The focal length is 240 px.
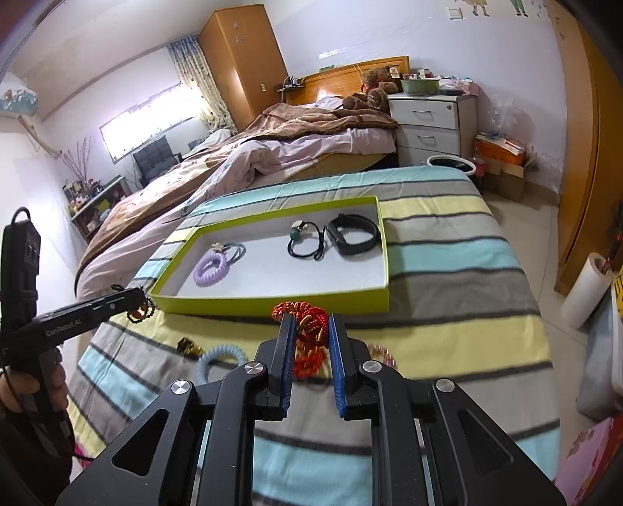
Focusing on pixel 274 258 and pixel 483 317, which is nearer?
pixel 483 317

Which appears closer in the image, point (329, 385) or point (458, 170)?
point (329, 385)

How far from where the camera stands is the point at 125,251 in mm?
628

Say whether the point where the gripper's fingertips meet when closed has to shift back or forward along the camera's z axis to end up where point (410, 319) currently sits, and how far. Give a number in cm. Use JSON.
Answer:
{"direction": "forward", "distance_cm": 5.4}

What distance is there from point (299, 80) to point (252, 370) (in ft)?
8.254

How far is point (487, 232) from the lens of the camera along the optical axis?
22.2 centimetres

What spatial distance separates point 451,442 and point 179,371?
243 millimetres

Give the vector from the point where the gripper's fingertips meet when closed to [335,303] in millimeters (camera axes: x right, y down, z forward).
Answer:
(20, -3, 62)

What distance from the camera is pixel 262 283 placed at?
26.3 centimetres

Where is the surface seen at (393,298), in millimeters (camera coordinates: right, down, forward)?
(74, 33, 203)

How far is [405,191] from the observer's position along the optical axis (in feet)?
1.083

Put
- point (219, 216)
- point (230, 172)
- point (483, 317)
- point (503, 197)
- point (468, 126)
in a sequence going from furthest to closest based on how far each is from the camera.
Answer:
point (503, 197)
point (468, 126)
point (230, 172)
point (219, 216)
point (483, 317)

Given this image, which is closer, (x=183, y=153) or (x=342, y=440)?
(x=342, y=440)

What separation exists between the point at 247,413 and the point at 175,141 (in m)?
3.155

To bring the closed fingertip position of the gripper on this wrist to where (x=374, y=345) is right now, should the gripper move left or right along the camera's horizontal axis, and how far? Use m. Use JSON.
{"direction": "right", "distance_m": 0.049}

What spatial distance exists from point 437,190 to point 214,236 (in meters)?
0.356

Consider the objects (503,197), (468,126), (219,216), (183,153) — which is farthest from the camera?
(183,153)

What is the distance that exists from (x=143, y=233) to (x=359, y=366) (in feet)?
2.770

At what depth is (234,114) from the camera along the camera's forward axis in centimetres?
236.8

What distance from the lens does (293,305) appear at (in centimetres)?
14.4

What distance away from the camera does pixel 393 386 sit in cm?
6.4

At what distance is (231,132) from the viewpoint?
8.068 ft

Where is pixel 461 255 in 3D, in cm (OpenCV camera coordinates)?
(15.7, -0.7, 21.2)

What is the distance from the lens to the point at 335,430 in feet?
0.438

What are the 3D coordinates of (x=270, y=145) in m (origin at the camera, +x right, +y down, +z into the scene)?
(-0.168, -0.496, 0.931)

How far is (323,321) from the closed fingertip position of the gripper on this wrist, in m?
0.008
